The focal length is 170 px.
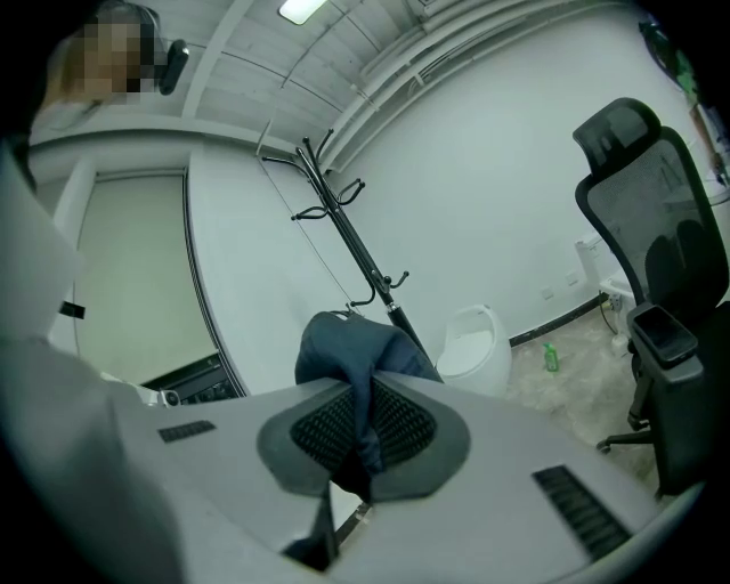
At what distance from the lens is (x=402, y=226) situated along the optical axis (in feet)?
5.375

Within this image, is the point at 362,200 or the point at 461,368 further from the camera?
the point at 362,200

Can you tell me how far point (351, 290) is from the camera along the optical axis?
4.334 feet

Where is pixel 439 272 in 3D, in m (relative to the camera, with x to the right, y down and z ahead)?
(0.682, -0.162, 1.529)

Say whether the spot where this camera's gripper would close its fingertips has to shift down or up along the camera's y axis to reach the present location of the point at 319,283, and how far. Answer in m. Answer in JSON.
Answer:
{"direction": "up", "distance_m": 0.093}

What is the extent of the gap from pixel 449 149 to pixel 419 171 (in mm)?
350

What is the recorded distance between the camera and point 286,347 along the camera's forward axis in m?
0.803

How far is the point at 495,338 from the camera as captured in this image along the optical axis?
3.103 feet

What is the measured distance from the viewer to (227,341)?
0.615m

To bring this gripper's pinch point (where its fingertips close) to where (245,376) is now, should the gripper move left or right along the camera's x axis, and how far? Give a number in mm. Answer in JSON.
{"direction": "left", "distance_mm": 510}

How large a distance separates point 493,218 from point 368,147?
1497 millimetres

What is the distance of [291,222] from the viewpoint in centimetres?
119.8

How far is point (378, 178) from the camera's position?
165.6 centimetres

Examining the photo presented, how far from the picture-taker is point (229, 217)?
85.5cm

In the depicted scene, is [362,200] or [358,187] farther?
[362,200]

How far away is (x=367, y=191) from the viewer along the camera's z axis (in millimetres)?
1754

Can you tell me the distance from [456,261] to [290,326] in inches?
55.42

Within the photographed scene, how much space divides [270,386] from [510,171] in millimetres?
2152

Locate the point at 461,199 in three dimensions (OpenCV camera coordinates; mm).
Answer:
(819, -781, 1280)

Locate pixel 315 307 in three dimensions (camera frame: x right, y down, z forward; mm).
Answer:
(-314, 111, 1033)

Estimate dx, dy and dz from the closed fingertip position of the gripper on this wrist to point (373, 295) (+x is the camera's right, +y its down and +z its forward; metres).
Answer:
(0.031, -0.031, 0.473)

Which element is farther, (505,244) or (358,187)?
(505,244)

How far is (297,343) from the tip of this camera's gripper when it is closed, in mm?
859

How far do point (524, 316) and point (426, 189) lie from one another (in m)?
1.442

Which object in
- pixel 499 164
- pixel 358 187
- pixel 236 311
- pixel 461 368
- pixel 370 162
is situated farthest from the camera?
pixel 370 162

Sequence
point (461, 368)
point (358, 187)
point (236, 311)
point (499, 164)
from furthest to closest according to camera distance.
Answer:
point (499, 164) > point (461, 368) > point (236, 311) > point (358, 187)

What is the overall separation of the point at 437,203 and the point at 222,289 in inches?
66.89
